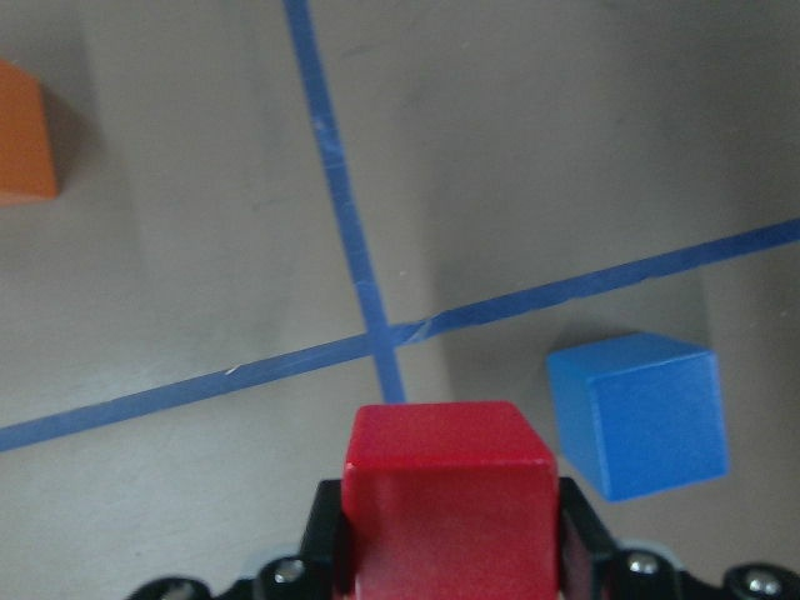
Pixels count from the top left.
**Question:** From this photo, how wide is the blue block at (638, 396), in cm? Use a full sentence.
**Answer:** From the image, the width of the blue block at (638, 396) is estimated at 6.5 centimeters.

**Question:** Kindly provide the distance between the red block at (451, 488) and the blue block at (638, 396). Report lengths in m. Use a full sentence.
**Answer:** The actual distance between the red block at (451, 488) and the blue block at (638, 396) is close to 0.104 meters.

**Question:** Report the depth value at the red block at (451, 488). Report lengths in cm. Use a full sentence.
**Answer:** Relative to the camera, the red block at (451, 488) sits at a depth of 13.8 centimeters.

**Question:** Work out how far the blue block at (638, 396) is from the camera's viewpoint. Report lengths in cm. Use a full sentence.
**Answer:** The distance from the camera to the blue block at (638, 396) is 21.1 centimeters.

